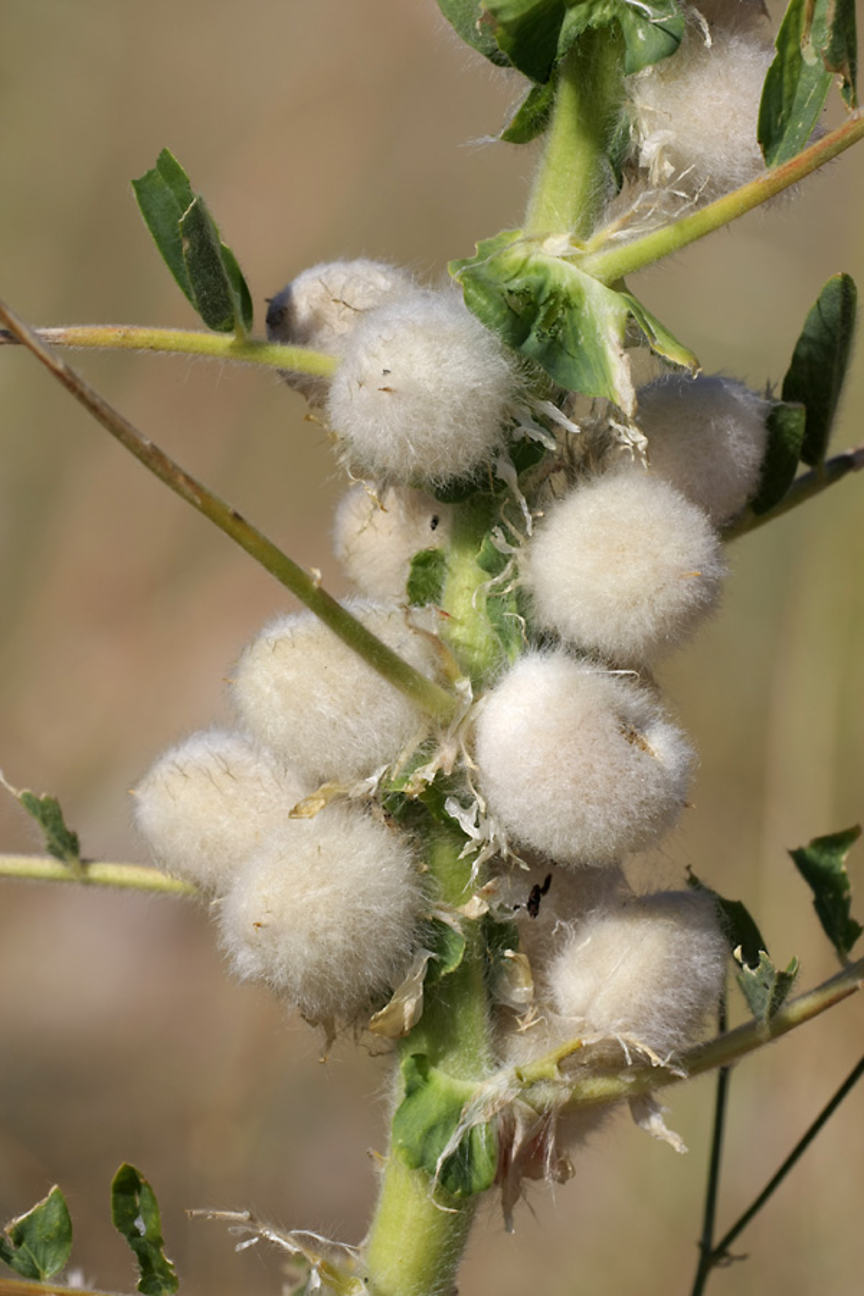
Taking depth into account, the green leaf at pixel (562, 317) and the green stem at pixel (579, 140) are 0.8 in apart.
The camera is separated from the green stem at pixel (579, 140) by 7.0 in.
A gripper closing on the white fuzzy pod at pixel (581, 761) needs an opening of about 0.8 in.
The depth of the green leaf at pixel (562, 317) is 6.7 in.
